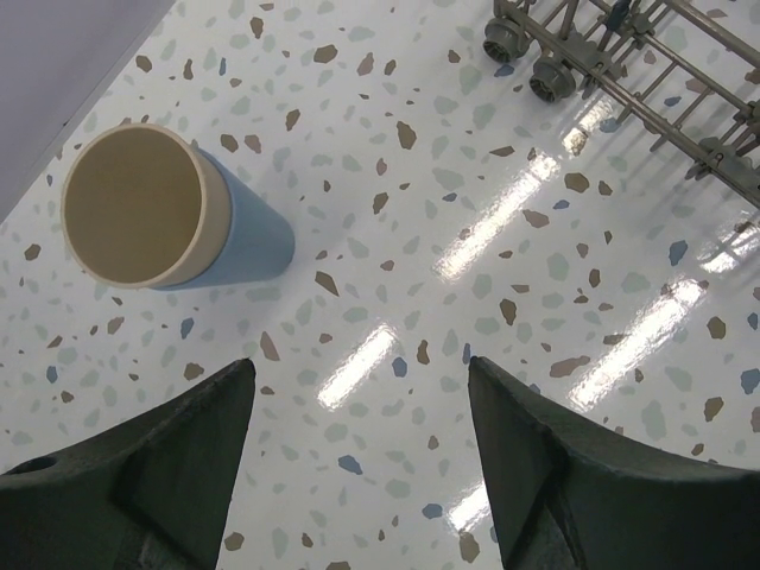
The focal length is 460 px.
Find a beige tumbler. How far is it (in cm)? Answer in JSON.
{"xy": [146, 210], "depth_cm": 28.9}
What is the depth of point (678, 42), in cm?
34.4
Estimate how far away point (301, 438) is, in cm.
38.1
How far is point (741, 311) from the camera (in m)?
0.33
